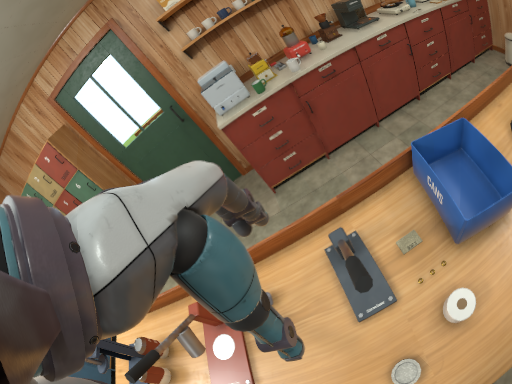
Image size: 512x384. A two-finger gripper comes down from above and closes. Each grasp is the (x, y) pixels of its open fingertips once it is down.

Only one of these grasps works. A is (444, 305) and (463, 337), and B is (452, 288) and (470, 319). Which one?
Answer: B

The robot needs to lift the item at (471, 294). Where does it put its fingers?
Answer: [[449, 290], [466, 323]]

